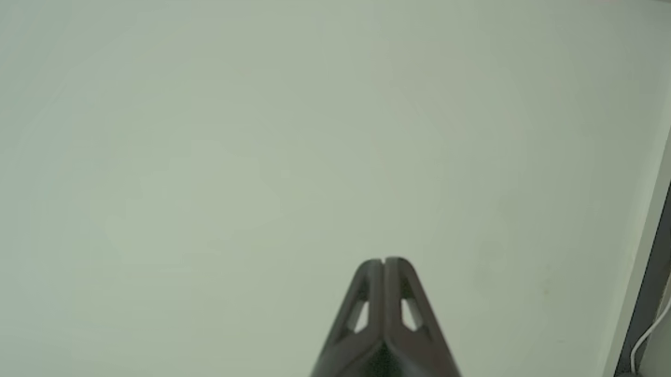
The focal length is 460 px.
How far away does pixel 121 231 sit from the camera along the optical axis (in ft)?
2.214

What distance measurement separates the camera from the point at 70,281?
709 millimetres

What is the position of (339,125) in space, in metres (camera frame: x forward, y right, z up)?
(0.619, 0.007, 0.082)

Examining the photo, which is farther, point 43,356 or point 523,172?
point 43,356

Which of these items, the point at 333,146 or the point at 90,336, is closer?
the point at 333,146

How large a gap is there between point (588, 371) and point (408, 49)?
2.149ft

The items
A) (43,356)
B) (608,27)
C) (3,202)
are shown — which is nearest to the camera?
(608,27)

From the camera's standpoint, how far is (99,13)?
56.2 centimetres

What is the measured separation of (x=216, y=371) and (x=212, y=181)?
13.86 inches

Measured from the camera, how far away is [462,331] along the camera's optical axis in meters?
0.752

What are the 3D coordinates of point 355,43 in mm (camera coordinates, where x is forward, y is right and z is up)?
(579, 25, 175)

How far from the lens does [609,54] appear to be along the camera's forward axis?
1.890 ft

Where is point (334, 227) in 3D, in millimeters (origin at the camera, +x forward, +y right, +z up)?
(678, 0, -58)

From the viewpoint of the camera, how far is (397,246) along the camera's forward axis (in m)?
0.688

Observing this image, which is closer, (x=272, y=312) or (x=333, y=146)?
(x=333, y=146)

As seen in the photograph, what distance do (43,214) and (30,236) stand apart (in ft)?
0.153

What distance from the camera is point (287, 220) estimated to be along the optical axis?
67.0cm

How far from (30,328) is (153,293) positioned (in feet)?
0.711

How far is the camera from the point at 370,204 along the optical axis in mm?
663

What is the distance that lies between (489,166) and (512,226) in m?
0.106

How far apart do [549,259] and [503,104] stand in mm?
264

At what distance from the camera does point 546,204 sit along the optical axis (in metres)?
0.659

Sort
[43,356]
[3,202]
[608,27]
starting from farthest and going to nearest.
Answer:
[43,356] → [3,202] → [608,27]
